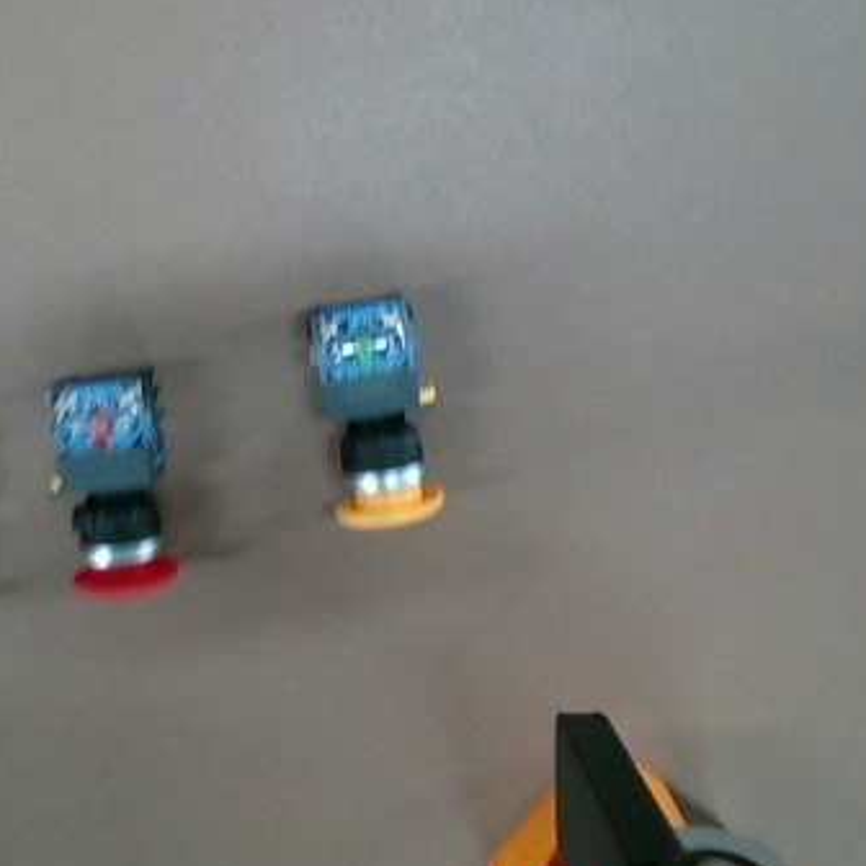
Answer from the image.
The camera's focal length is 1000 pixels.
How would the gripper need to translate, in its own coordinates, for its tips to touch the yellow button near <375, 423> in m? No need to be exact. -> right 0.03, up 0.02, forward 0.19
